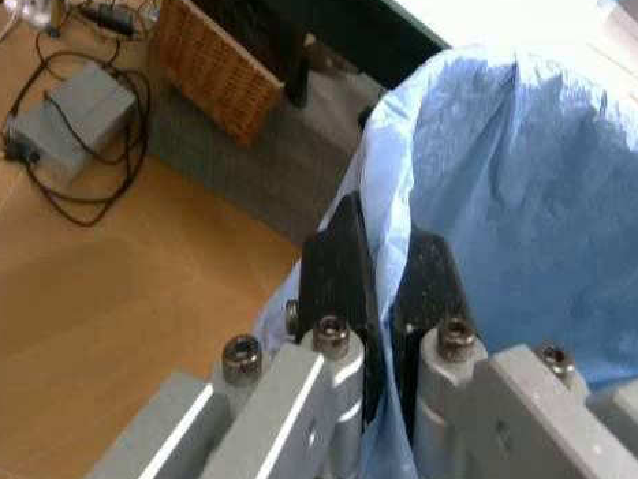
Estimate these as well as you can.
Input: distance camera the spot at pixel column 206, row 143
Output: approximately 1.049 meters
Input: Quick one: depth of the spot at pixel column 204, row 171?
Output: approximately 1.090 meters
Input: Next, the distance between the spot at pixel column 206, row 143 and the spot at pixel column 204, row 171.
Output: approximately 0.062 meters
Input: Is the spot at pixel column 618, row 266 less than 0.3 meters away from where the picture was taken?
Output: yes
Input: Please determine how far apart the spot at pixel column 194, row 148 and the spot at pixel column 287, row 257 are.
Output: approximately 0.307 meters
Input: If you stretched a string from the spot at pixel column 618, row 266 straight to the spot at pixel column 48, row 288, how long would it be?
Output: approximately 0.892 meters
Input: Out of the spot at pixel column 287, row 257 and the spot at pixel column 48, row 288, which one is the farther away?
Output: the spot at pixel column 287, row 257
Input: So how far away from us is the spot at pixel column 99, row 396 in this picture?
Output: approximately 0.784 meters
